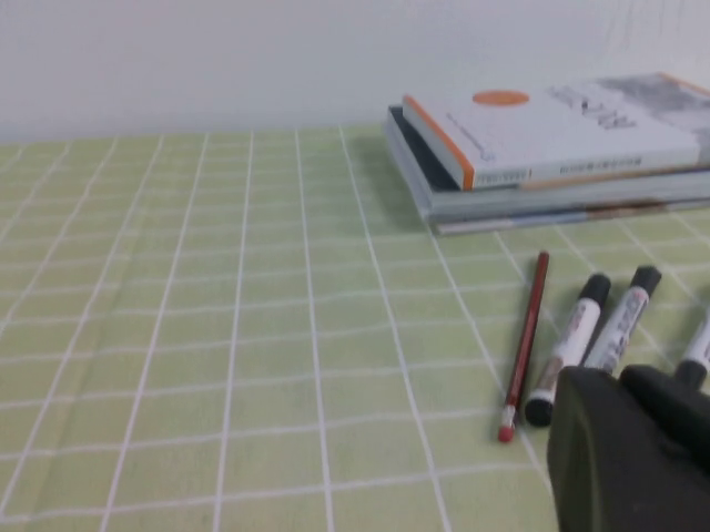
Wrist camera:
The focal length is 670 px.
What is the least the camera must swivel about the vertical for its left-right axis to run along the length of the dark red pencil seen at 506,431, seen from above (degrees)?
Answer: 71
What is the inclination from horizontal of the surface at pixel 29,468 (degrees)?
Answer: 0
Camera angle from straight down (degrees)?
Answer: 60
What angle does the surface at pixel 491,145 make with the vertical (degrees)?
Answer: 89
